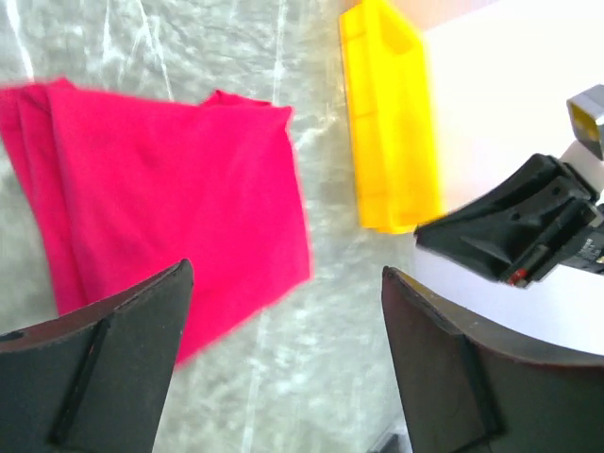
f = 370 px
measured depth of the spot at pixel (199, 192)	32.8 centimetres
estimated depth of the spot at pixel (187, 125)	32.0 centimetres
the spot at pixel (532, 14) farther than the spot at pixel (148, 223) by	33.4 centimetres
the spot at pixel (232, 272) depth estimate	34.0 centimetres
